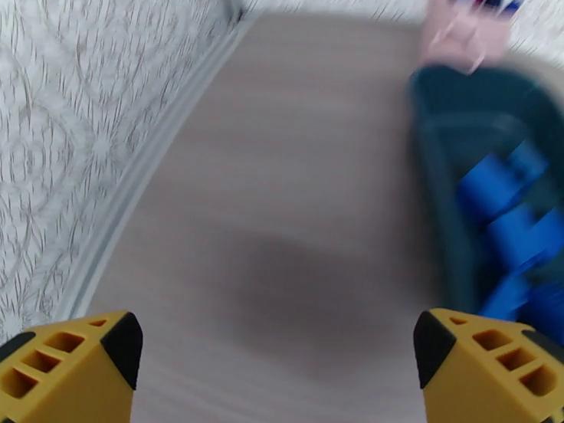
[request] lateral delta fingertips to the blue lego at (490,188)
Report lengths in cm.
[reply] right 16.1 cm
[request] fingertips to the dark teal plastic bin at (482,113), full move in tool frame pls
Report lengths in cm.
[reply] right 20.5 cm; up 3.2 cm; forward 19.3 cm
[request] How far past the fingertips, in the pointing direction, is the blue lego at (490,188)? Report lengths in cm.
[reply] 10.8 cm
